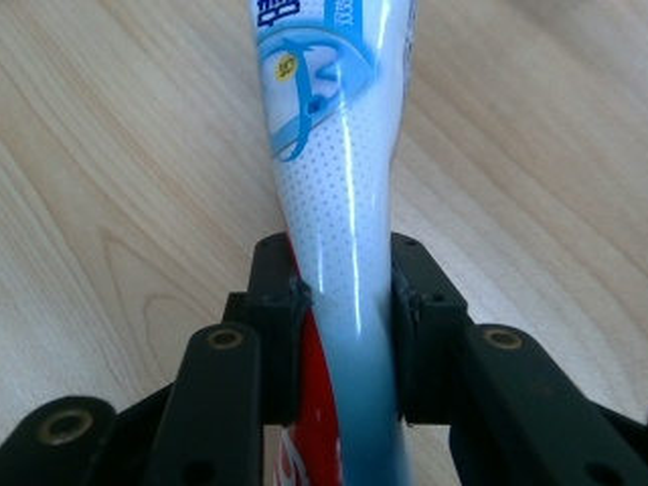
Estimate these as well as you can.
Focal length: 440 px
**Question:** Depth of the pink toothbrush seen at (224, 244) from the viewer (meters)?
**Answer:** can't see any pink toothbrush

